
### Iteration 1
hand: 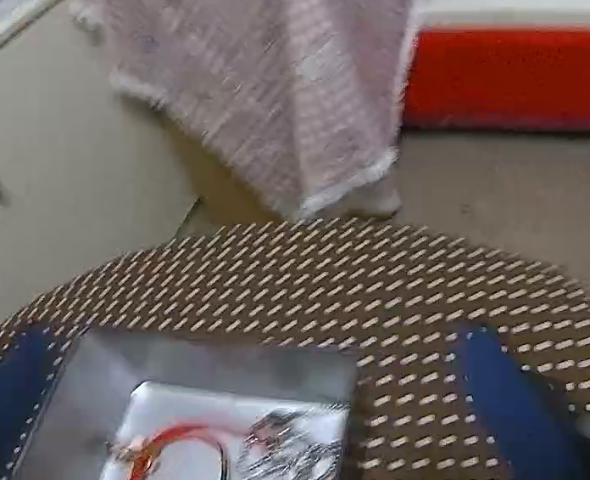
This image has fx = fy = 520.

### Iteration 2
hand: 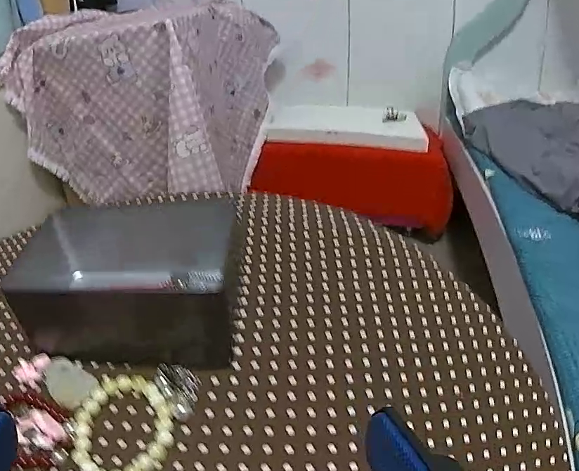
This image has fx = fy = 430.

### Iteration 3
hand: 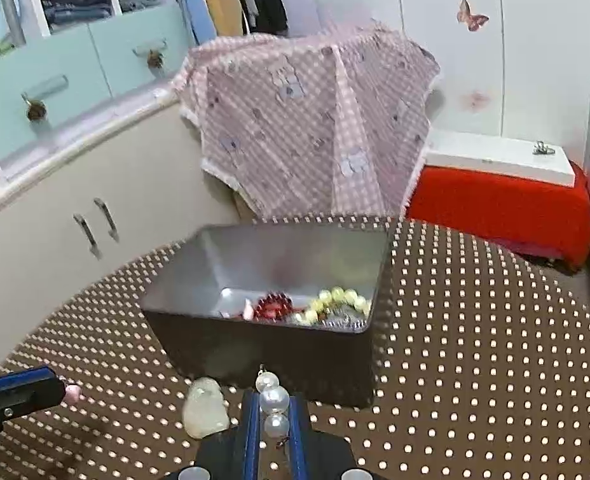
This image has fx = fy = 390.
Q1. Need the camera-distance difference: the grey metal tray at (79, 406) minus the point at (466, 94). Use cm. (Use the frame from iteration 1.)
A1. -103.3

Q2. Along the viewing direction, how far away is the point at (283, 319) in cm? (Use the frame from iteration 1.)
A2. 31.6

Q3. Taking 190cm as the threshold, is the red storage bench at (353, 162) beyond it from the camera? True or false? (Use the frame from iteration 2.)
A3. False.

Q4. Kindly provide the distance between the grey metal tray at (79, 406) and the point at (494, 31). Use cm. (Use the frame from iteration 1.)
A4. 122.5

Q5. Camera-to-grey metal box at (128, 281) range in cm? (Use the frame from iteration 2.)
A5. 22.7

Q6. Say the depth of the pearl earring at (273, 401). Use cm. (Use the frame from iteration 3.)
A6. 11.5

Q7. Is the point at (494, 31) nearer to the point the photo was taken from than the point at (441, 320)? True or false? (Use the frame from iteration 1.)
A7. False.

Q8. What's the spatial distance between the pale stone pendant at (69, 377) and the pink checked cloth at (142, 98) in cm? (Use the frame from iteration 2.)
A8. 85.8

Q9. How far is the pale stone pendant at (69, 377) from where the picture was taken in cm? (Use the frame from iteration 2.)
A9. 23.9

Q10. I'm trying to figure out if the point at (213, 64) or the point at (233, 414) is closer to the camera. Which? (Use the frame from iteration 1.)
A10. point at (233, 414)

